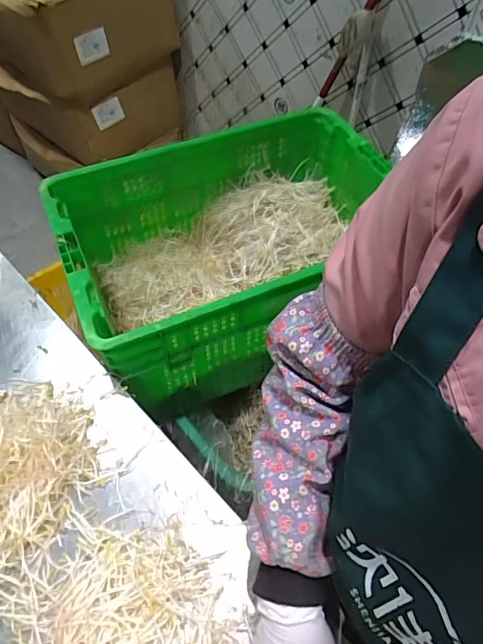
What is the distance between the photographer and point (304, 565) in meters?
0.374

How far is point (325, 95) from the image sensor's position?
1367 mm

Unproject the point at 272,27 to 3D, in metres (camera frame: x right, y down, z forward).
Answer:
(0.094, -0.882, 1.409)

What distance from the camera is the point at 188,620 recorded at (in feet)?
1.631

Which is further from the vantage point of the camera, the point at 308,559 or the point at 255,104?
the point at 255,104

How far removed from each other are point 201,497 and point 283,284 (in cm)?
31.3

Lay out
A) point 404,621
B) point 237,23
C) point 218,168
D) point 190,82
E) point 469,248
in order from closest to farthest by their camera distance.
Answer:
1. point 469,248
2. point 404,621
3. point 218,168
4. point 237,23
5. point 190,82

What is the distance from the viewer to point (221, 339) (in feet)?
2.407

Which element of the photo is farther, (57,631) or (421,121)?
(421,121)

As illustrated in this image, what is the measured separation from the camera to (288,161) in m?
1.008

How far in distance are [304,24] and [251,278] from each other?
2.779 ft

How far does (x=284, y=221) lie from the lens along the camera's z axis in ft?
3.196

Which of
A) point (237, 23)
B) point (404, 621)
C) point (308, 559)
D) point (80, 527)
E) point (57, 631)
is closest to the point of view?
point (404, 621)

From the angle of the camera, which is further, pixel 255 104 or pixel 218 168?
pixel 255 104

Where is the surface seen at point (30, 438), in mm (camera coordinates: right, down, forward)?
(-262, 144, 588)

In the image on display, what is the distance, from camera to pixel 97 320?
2.154ft

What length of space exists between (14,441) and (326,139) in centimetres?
78.5

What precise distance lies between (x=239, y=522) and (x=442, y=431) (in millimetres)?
373

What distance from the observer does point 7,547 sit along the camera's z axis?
540mm

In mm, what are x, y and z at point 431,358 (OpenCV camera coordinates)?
(106, 21, 262)

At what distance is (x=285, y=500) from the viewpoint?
0.393 meters

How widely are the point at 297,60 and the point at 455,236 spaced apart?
1407mm

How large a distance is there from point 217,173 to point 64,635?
2.649 ft
